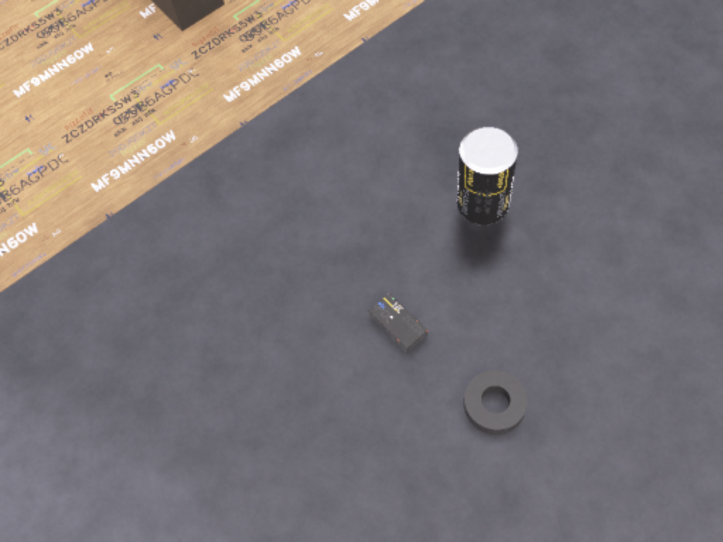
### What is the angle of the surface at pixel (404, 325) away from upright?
90 deg.

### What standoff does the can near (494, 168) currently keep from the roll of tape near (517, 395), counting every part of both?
19.9 cm.

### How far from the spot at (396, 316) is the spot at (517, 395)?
16.7 cm.

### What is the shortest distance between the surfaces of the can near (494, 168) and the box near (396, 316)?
14.4 cm.

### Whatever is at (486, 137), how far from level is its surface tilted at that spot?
0 deg.

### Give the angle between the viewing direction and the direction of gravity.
28 deg.

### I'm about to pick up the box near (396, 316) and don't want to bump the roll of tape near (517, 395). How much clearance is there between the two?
7.9 cm.

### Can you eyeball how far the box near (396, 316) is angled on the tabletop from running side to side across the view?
48 deg.

